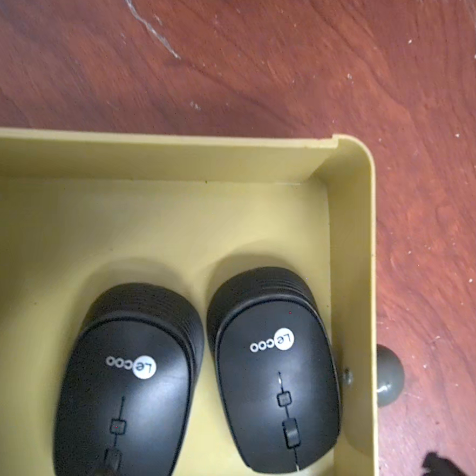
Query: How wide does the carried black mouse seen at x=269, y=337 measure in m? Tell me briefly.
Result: About 0.056 m.
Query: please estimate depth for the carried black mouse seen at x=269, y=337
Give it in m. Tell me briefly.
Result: Roughly 0.169 m.
